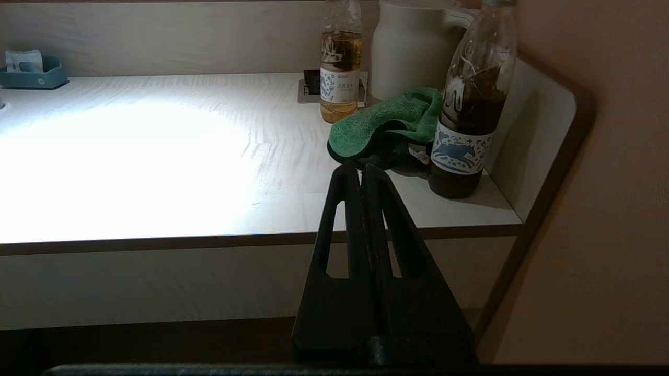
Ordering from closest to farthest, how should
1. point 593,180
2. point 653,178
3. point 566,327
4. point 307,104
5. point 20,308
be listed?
point 653,178, point 593,180, point 566,327, point 20,308, point 307,104

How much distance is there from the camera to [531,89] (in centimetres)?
36.0

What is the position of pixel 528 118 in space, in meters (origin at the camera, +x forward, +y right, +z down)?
(0.368, 0.213, -0.078)

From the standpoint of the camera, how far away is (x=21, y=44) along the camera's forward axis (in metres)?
0.72

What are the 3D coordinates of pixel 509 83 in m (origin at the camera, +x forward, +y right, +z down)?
(0.339, 0.177, -0.107)

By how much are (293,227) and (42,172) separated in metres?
0.38

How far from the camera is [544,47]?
36.7cm

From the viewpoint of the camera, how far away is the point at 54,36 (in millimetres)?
716

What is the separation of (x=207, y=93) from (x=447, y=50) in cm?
47.3

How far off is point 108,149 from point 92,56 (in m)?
0.38

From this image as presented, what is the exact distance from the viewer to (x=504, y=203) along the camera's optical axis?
0.41 m

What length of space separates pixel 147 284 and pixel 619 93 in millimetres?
527

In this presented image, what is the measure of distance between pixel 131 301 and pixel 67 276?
0.08 m

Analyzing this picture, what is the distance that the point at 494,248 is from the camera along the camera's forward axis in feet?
1.36

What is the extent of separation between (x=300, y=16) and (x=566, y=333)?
0.71 metres

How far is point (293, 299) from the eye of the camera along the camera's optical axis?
17.43 inches

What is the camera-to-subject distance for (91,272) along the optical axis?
15.35 inches

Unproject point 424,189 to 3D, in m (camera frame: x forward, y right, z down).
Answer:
(0.437, 0.115, 0.001)

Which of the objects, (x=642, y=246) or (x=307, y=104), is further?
(x=307, y=104)

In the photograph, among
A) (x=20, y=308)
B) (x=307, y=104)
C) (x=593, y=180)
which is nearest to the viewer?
(x=593, y=180)

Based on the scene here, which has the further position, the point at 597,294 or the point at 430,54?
the point at 430,54

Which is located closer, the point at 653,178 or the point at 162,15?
the point at 653,178

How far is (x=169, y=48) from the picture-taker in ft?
2.43
